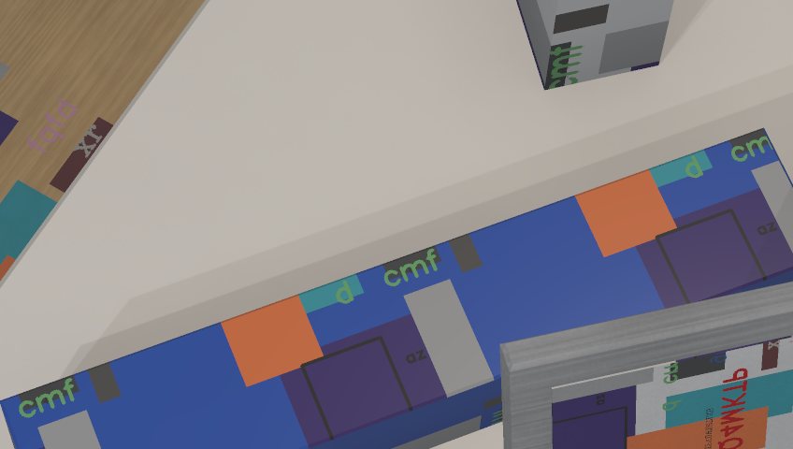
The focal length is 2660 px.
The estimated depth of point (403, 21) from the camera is 31.9 inches.
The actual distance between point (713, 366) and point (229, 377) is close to 7.4 inches.
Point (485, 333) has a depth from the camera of 28.6 inches.
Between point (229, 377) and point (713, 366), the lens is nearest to point (713, 366).
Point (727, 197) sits 29.3 inches from the camera.
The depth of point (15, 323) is 30.1 inches.
